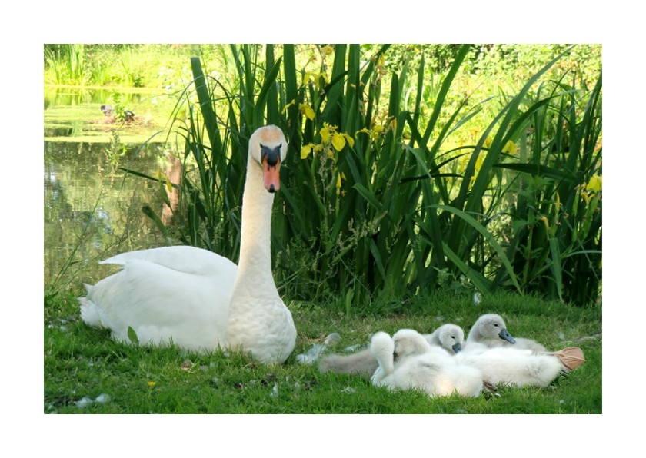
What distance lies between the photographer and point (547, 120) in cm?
669

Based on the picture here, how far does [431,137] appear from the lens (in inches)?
320

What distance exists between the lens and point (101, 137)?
23.1ft

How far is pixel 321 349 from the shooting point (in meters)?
4.40

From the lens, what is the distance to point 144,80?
607 cm

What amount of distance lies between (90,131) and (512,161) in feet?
11.7

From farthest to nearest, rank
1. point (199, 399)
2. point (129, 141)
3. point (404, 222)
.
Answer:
point (129, 141) → point (404, 222) → point (199, 399)

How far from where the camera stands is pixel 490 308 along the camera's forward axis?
5164 millimetres

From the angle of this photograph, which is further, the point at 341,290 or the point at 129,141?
the point at 129,141

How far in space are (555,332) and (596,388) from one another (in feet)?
2.95

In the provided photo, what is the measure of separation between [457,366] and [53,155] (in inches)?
151

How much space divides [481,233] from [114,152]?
9.88 feet

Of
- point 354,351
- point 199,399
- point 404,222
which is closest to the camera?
point 199,399

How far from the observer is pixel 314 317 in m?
5.01

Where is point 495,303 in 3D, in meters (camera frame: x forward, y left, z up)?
(5.18, -1.14, -0.49)

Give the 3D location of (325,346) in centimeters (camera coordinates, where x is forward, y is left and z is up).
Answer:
(448, -2, -67)

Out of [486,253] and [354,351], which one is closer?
[354,351]

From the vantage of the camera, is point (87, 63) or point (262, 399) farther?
point (87, 63)

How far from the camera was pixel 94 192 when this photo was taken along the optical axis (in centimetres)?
609

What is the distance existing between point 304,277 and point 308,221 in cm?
37

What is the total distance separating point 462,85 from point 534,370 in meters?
6.24

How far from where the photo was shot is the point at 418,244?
5.29m

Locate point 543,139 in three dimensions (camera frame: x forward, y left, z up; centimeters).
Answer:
(646, -181, 73)
